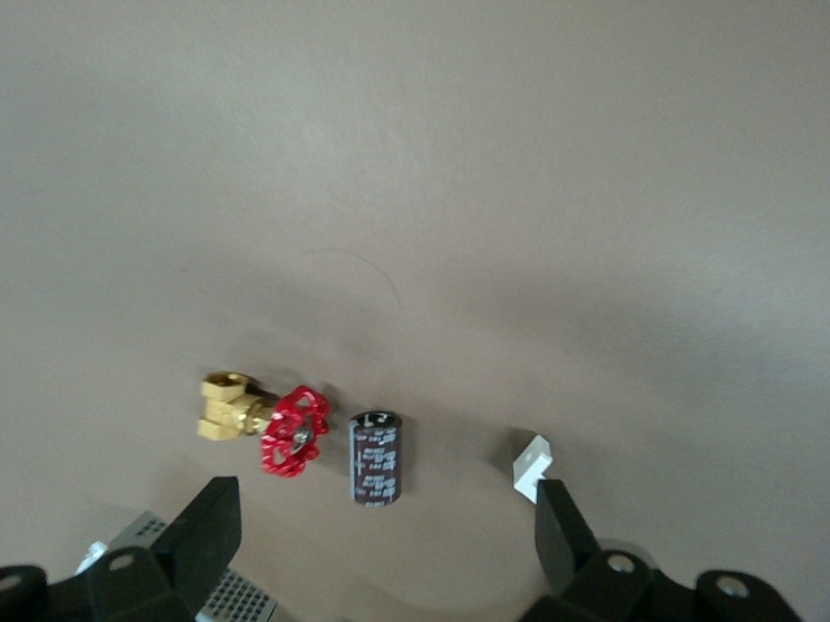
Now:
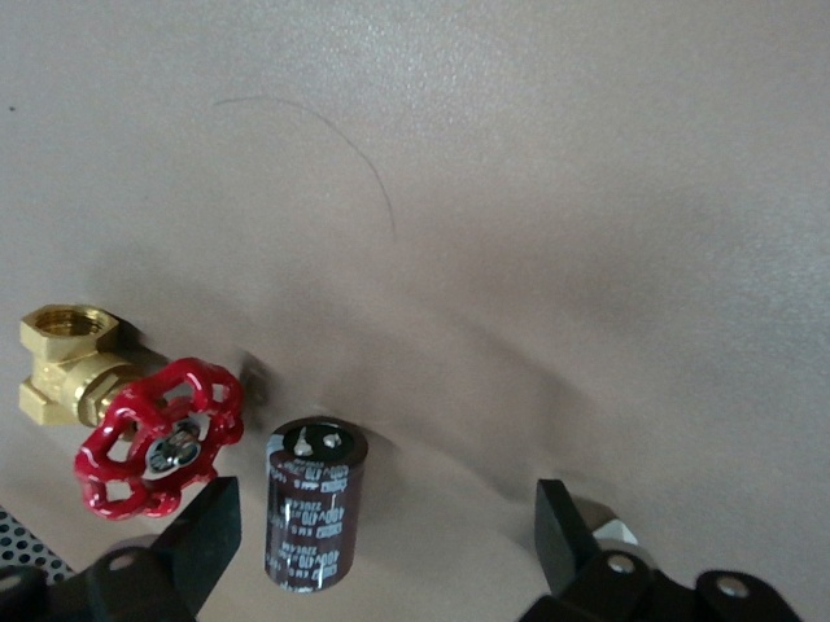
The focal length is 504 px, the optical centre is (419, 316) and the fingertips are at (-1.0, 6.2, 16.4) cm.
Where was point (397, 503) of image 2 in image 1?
[421, 453]
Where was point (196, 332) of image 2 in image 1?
[293, 376]
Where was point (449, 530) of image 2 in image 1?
[453, 463]
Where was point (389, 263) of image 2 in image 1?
[399, 321]
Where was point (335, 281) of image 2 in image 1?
[371, 335]
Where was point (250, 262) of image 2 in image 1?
[323, 332]
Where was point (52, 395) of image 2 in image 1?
[222, 421]
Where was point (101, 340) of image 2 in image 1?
[245, 387]
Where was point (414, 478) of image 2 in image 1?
[429, 436]
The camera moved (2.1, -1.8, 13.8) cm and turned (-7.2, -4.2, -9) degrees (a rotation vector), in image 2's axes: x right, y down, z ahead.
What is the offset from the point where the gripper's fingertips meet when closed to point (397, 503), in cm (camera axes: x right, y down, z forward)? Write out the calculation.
Match in image 1: (421, 453)
Lens distortion: small
Without the rotation = (421, 453) rotated by (7.2, 4.2, 9) degrees = (441, 389)
Parallax in y = 389 - 503 = -114 px
Pixels from centre = 389 - 316 = 73 px
Depth = (focal length * move down - pixels from centre * move ahead) / parallax = (504 * (-1.8) - 73 * 13.8) / (-114) = (-907.2 - 1007.4) / (-114) = -1914.6 / (-114) = 16.8 cm
Right of the camera = (x - centre x) * depth / focal length = (397 - 419) * 16.8 / 504 = -0.7 cm
Down from the camera = (y - centre y) * depth / focal length = (503 - 316) * 16.8 / 504 = 6.2 cm
Offset = (right, down, depth) - fingertips = (-0.7, 6.2, 16.8) - (-1.0, 6.2, 16.4) = (0.3, 0.0, 0.4) cm
Between the fingers? yes
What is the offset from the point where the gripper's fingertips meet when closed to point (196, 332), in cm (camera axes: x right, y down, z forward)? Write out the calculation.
Match in image 1: (293, 376)
Lens distortion: small
Without the rotation = (293, 376) rotated by (7.2, 4.2, 9) degrees = (329, 295)
Parallax in x = 329 - 196 = 133 px
Pixels from centre = 329 - 419 = -90 px
Depth = (focal length * move right - pixels from centre * move ahead) / parallax = (504 * 2.1 - (-90) * 13.8) / 133 = (1058.4 - (-1242)) / 133 = 2300.4 / 133 = 17.3 cm
Right of the camera = (x - centre x) * depth / focal length = (196 - 419) * 17.3 / 504 = -7.7 cm
Down from the camera = (y - centre y) * depth / focal length = (332 - 316) * 17.3 / 504 = 0.5 cm
Offset = (right, down, depth) - fingertips = (-7.7, 0.5, 17.3) - (-1.0, 6.2, 16.4) = (-6.7, -5.7, 0.9) cm
Between the fingers? no
